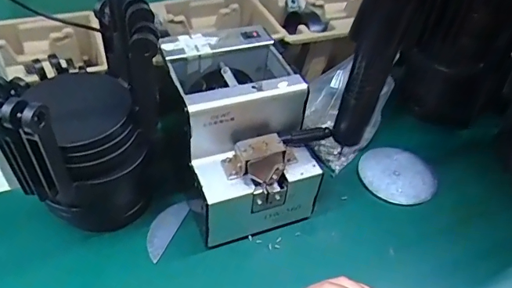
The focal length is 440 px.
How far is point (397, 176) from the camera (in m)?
0.55
